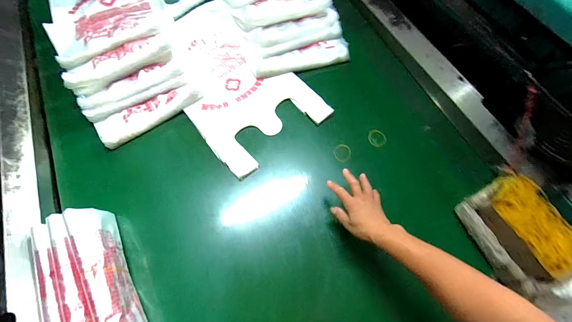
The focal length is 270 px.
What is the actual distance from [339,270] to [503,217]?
0.33 meters

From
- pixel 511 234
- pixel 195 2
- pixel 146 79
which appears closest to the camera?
pixel 511 234

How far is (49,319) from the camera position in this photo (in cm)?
43.1

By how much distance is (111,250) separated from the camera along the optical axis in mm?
495

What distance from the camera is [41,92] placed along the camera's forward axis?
2.291ft

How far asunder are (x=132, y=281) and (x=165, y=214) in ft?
0.45

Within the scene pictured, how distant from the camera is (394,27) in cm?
73.1

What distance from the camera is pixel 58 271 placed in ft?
1.48

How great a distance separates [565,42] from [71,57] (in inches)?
39.00

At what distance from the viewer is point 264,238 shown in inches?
22.02

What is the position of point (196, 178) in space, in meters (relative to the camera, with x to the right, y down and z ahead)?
(-0.205, 0.040, 0.609)

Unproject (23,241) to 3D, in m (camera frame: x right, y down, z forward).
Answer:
(-0.470, 0.144, 0.475)

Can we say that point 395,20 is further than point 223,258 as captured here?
Yes

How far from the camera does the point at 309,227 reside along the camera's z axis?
1.879ft

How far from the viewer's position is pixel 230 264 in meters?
0.55

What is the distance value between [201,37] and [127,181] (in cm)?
43.5

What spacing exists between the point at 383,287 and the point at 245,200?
1.085 feet

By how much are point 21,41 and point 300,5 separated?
75.7 cm

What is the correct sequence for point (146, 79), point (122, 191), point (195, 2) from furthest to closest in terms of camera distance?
point (195, 2)
point (146, 79)
point (122, 191)

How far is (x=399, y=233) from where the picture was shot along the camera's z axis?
0.43 m

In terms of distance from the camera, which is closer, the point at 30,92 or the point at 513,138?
the point at 513,138

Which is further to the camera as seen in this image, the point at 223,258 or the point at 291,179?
the point at 291,179

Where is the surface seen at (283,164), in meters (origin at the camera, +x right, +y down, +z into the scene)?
(-0.005, 0.008, 0.633)
